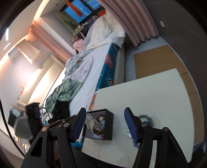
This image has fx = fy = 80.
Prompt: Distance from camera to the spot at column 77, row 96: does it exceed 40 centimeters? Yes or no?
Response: Yes

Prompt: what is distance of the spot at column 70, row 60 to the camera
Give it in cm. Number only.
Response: 130.8

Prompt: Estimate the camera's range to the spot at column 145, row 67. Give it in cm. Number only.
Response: 94.3

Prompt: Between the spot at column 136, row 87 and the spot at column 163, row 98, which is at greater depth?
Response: spot at column 136, row 87

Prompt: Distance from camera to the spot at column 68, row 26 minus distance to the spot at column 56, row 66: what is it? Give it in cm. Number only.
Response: -61.7

